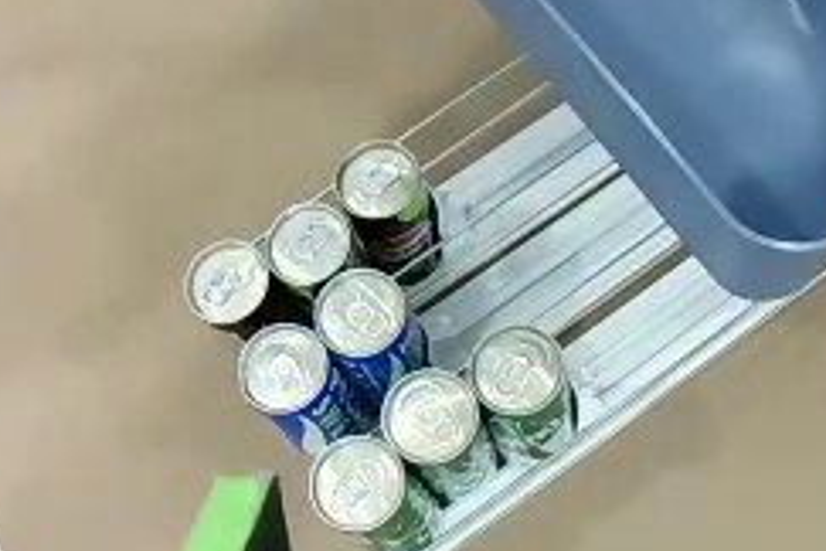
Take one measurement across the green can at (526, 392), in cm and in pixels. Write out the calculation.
Real size ≈ 4.5 cm
Opposite edges: (484, 407), (565, 380)
Size in pixels = √((565 − 484)² + (407 − 380)²) = 85 px
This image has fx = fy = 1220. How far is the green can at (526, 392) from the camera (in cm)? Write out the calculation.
Distance = focal length × real size ÷ size in pixels = 1220 × 4.5 ÷ 85 = 64.6 cm
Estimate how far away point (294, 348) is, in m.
0.652
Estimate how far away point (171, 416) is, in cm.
78.4
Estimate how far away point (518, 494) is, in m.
0.749
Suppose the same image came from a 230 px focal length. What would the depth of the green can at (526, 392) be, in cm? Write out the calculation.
Distance = focal length × real size ÷ size in pixels = 230 × 4.5 ÷ 85 = 12.2 cm
